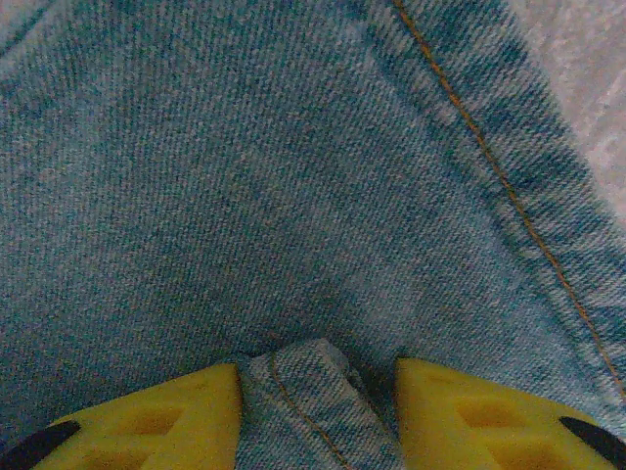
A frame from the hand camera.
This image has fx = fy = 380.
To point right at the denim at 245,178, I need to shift 15 mm left and 49 mm up.
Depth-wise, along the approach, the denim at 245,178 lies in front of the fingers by 8 mm.
